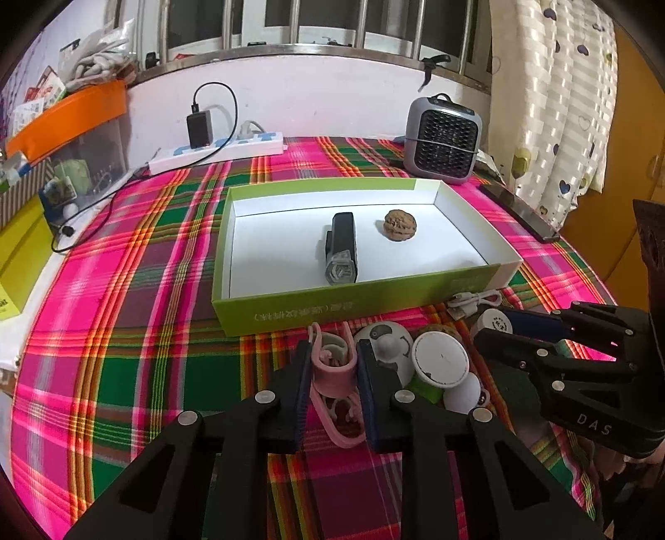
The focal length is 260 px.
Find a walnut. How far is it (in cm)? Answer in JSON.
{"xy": [399, 224], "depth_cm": 21.8}
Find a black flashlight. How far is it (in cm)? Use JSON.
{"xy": [343, 244], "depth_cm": 18.2}
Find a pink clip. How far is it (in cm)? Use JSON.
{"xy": [333, 374], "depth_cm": 10.6}
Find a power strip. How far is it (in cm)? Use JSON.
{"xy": [223, 154], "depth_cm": 37.5}
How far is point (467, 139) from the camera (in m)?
0.302
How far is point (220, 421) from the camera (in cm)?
6.8
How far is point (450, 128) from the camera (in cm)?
30.0
